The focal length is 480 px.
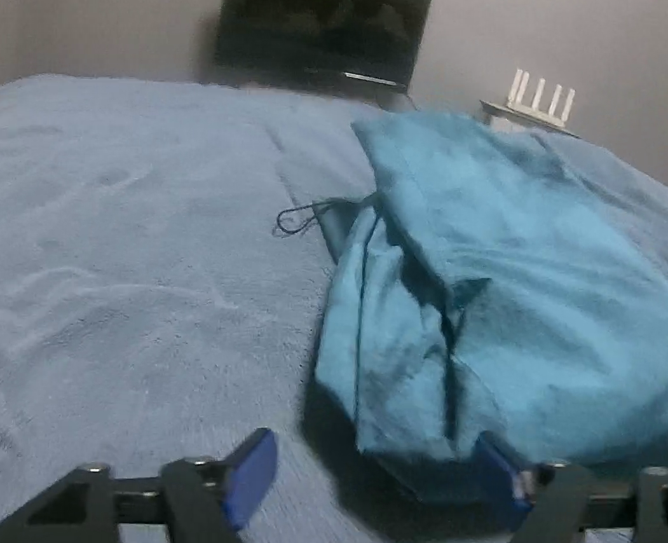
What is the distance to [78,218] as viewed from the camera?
360mm

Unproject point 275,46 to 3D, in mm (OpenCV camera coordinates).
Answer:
(-235, -875, 1671)

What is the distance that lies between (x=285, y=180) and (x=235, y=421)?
344 mm

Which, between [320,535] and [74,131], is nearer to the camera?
[320,535]

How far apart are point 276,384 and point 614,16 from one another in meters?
2.21

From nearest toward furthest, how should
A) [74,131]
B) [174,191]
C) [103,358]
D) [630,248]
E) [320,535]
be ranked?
[320,535] → [103,358] → [630,248] → [174,191] → [74,131]

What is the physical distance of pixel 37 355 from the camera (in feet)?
0.75

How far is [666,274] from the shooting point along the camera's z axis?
524mm

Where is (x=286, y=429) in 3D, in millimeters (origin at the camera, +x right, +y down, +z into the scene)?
(-25, 81, 234)

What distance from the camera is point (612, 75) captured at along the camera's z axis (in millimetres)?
1733

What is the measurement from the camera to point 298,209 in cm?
45.9

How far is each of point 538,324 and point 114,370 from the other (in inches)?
9.05

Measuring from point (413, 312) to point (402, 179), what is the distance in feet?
0.39

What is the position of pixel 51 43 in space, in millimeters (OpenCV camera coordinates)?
(-1350, -1116, 1758)

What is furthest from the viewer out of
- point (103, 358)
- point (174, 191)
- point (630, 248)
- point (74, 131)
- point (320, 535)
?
point (74, 131)

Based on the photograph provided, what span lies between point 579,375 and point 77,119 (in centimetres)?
73.4

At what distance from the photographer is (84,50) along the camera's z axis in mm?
1789

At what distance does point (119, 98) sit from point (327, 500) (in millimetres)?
811

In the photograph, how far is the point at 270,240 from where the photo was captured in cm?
39.9

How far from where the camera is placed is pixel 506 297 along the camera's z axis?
24.2 cm

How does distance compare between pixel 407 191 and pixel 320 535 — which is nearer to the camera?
pixel 320 535

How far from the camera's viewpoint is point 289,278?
14.00 inches

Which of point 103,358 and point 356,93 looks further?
point 356,93
